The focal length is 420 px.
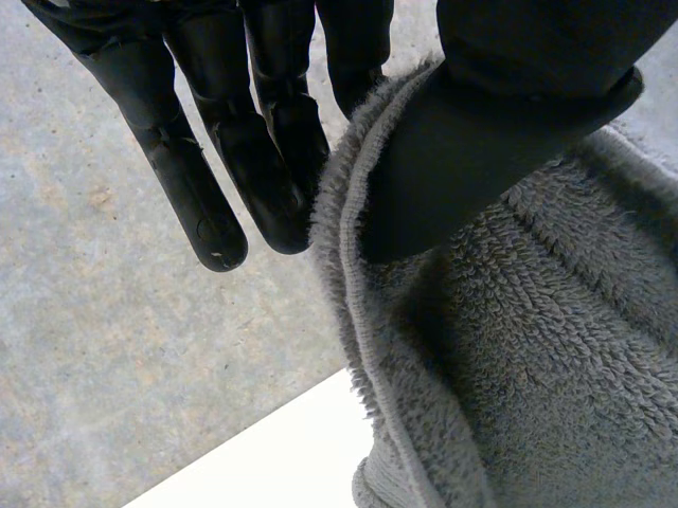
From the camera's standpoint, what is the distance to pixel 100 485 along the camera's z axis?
583mm

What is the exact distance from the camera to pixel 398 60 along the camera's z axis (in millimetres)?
753

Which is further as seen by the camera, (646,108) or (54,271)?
(646,108)

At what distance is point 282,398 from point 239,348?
0.104 meters

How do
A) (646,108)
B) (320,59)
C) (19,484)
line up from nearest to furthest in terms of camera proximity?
1. (19,484)
2. (320,59)
3. (646,108)

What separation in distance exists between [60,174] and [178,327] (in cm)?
27.7

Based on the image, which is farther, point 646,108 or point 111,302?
point 646,108

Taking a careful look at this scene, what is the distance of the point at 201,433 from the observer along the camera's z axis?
24.55 inches

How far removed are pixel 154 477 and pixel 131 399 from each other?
0.391 feet

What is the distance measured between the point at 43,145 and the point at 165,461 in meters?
0.491

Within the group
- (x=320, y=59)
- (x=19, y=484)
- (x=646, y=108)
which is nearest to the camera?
(x=19, y=484)

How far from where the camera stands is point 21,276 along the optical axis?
572 mm

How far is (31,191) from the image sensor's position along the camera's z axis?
580 millimetres

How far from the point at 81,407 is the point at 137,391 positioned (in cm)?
7.5

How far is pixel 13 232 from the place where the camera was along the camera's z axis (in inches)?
22.51

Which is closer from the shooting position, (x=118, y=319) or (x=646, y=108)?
(x=118, y=319)

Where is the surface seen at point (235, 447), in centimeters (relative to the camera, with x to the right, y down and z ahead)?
(-14.9, 27.2, 59.2)

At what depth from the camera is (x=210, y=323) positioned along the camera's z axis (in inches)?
25.05

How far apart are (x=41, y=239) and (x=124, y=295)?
0.443ft

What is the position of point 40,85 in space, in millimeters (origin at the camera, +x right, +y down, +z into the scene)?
(-429, -248, 591)

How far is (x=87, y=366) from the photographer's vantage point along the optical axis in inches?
23.12

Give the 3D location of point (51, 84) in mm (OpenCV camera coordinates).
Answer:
(-416, -251, 594)

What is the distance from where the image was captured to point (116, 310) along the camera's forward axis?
601 millimetres
